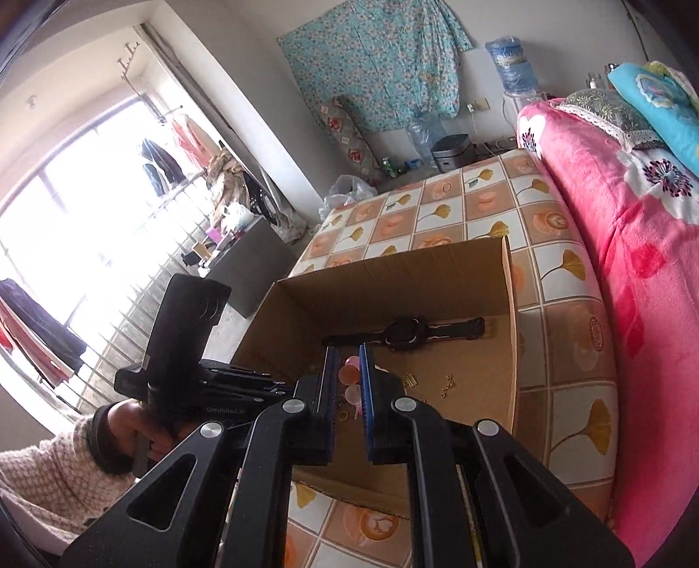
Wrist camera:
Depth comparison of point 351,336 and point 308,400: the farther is point 351,336.
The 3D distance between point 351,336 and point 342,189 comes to 1642mm.
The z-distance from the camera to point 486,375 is 238mm.
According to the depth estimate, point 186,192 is 2262mm from the camera.
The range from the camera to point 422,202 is 542mm.
